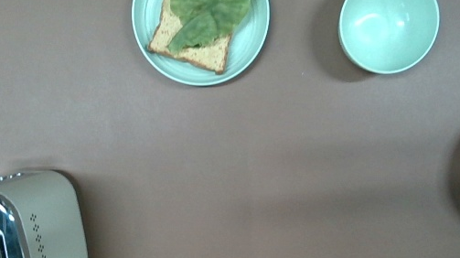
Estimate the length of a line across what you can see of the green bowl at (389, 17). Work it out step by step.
Real span ≈ 13.2 cm
Edge pixels: (340, 16), (438, 26)
Span in pixels = √((438 - 340)² + (26 - 16)²) = 99 px
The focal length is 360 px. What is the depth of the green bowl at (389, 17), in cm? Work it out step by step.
Distance = focal length × real span / span in pixels = 360 × 13.2 / 99 = 48.0 cm
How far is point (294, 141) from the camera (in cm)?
55.8
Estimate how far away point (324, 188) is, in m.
0.569
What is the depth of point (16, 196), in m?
0.423
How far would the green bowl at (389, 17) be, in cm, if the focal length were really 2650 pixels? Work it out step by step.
Distance = focal length × real span / span in pixels = 2650 × 13.2 / 99 = 353.3 cm
